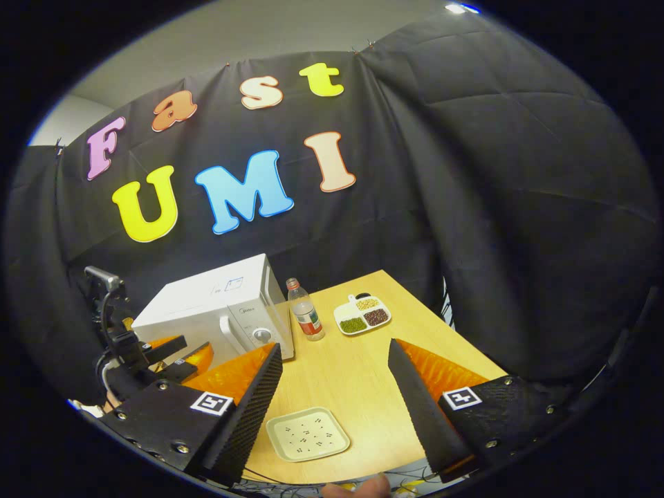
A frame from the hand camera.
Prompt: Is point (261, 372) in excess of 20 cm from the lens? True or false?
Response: False

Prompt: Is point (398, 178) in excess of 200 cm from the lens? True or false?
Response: False

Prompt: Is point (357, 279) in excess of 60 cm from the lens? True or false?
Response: True

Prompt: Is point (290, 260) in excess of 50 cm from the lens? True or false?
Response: True

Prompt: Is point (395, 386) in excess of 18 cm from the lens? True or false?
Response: True

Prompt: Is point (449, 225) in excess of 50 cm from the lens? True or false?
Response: True

